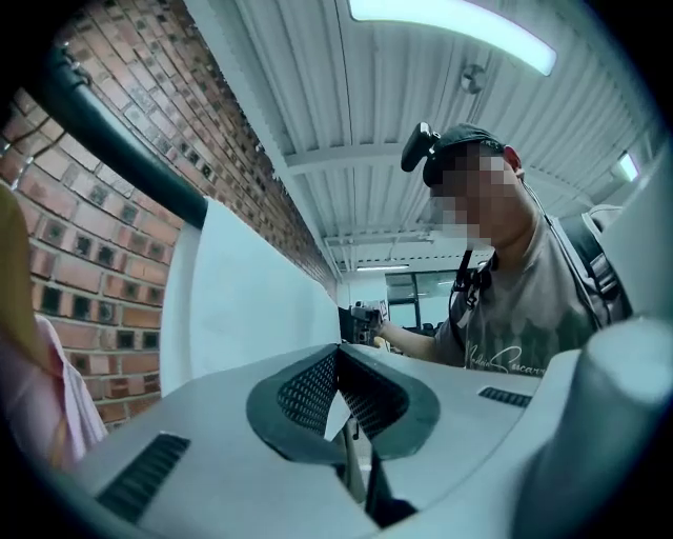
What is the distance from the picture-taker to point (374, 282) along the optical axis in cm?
426.3

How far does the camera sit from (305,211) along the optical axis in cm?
178.2

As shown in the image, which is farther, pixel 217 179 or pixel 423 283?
pixel 423 283

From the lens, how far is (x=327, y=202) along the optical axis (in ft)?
6.876

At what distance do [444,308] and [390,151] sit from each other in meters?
4.648

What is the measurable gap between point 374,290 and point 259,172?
3.903 metres

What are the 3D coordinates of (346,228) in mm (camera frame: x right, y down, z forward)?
(185, -682, 2757)

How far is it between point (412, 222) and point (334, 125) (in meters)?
2.023

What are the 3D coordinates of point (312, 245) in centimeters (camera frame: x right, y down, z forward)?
(-30.8, -29.0, 209.0)

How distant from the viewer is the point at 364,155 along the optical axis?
1237mm

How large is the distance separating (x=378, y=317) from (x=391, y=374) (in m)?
0.394

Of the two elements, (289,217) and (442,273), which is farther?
(442,273)

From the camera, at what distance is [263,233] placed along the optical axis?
0.894m

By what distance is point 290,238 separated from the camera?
1335mm

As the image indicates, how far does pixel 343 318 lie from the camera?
17.69 inches

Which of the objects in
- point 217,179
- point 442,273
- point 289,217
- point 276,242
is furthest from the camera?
point 442,273

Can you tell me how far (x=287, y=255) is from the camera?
124.7 cm
